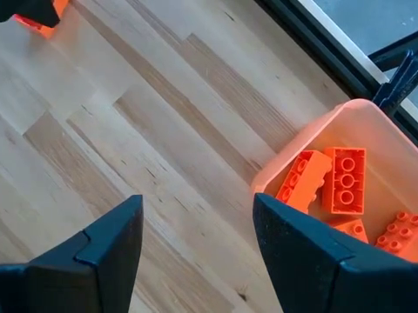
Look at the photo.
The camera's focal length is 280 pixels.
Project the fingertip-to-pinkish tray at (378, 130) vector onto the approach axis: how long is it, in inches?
approx. 5.7 inches
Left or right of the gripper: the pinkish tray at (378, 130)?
right
